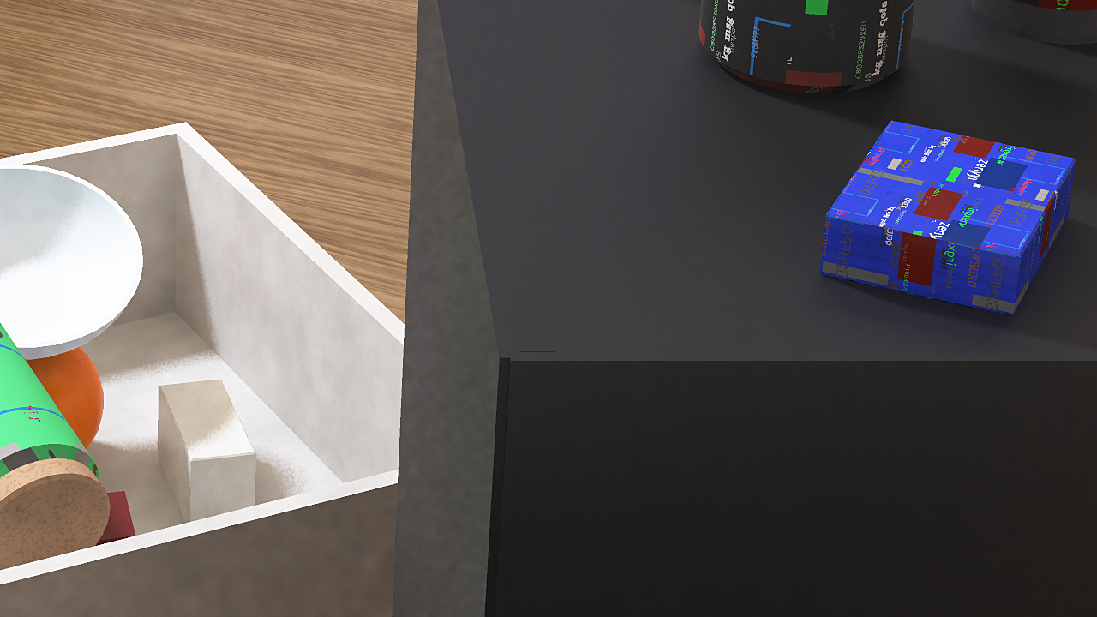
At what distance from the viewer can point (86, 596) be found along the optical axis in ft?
5.63

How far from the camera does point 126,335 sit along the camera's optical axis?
2.13 m

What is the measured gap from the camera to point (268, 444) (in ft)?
6.68

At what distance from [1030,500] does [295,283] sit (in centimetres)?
78.5

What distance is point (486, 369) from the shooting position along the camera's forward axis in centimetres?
128.8

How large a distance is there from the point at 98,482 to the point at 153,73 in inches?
112.52

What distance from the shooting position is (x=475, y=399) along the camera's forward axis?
132.9 centimetres

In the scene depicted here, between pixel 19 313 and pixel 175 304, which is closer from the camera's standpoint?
pixel 19 313

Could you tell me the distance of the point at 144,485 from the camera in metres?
1.99

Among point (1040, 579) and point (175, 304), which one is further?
point (175, 304)

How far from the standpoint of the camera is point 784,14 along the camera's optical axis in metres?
1.42

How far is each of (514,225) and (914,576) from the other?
0.19 metres

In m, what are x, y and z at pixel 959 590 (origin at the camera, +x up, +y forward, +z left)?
(-0.100, 1.303, -0.146)

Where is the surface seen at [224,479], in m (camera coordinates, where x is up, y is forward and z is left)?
(-0.090, 1.942, 0.171)

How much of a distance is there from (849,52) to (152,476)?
689 mm

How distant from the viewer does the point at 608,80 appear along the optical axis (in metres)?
1.44

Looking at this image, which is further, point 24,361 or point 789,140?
point 24,361

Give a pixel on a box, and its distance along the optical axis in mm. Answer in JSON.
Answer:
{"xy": [948, 218], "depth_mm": 1297}
